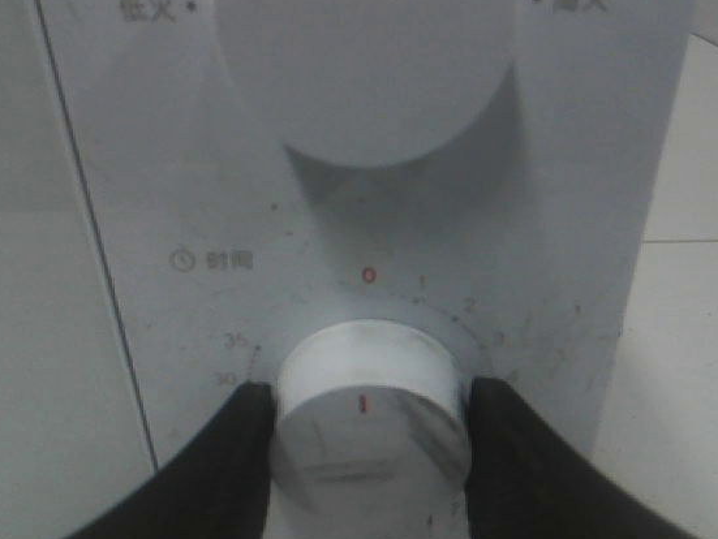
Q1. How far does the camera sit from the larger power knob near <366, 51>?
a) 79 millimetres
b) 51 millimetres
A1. a)

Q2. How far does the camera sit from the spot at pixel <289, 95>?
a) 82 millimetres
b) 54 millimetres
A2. a)

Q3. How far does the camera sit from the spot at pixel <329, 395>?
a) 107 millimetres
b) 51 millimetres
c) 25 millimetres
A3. a)

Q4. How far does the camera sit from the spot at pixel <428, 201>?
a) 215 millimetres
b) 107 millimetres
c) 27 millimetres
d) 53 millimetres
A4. b)

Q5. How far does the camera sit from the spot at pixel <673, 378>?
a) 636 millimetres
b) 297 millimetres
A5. b)

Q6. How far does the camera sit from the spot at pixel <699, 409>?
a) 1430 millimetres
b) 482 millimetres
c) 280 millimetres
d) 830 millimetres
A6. c)

